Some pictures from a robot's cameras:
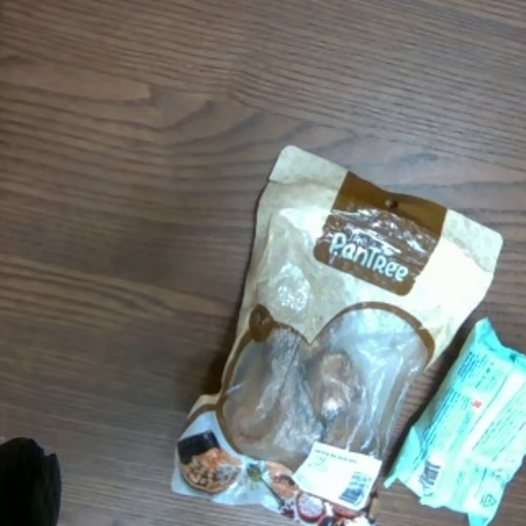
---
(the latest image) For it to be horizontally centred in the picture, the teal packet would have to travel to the left.
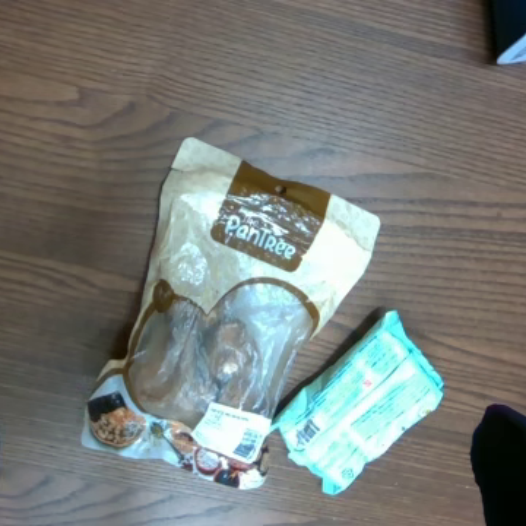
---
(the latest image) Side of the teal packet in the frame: right.
